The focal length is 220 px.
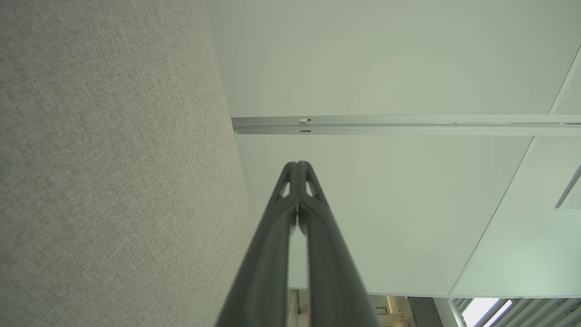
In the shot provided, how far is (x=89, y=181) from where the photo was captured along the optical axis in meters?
0.15

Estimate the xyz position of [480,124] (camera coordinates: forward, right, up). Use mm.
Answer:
(624, 550, 98)

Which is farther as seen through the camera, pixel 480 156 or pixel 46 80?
pixel 480 156

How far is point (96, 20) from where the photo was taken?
14.9cm

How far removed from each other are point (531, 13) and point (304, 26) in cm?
53.4

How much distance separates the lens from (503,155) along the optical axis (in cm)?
66.7

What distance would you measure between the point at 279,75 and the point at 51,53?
55.0cm

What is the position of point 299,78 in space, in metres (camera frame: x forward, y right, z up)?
(0.625, 0.026, 0.224)

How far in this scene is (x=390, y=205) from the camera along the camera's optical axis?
813 mm

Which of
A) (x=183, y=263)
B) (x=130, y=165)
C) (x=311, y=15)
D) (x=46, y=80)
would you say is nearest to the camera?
(x=46, y=80)

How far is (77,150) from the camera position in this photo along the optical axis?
140 millimetres

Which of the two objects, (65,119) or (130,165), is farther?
(130,165)

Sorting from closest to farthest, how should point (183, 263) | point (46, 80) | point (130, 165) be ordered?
point (46, 80)
point (130, 165)
point (183, 263)

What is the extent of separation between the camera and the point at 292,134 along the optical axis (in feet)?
2.34

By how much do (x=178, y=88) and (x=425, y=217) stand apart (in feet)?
2.98

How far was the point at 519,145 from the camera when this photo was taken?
0.64 metres

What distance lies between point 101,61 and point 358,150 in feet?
2.19

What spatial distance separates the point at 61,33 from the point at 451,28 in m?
0.70

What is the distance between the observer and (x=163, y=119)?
0.22 meters

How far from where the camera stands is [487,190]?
29.19 inches

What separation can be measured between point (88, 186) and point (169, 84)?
0.428ft

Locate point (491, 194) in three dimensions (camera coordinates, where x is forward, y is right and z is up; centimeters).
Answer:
(74.7, 69.8, -12.5)

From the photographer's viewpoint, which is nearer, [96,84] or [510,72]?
[96,84]
